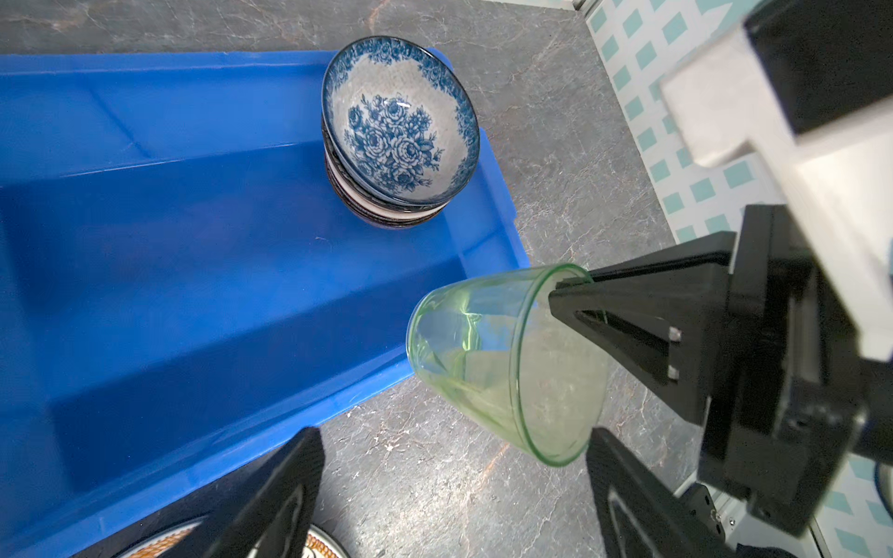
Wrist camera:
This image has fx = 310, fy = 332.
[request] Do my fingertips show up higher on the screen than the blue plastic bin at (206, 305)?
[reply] No
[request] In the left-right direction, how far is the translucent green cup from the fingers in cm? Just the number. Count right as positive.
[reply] 2.4
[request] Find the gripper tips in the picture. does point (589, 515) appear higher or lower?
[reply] Lower
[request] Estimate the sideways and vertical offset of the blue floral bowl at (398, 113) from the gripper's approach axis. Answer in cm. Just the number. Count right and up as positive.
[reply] [-4.2, 8.0]
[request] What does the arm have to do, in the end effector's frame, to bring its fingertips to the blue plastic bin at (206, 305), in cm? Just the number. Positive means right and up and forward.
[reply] [-20.0, -5.2, 15.8]
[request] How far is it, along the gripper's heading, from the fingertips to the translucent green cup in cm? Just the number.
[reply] 3.1
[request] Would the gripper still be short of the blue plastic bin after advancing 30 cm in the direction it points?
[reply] No
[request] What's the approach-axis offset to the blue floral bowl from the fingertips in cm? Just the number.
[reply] 23.4
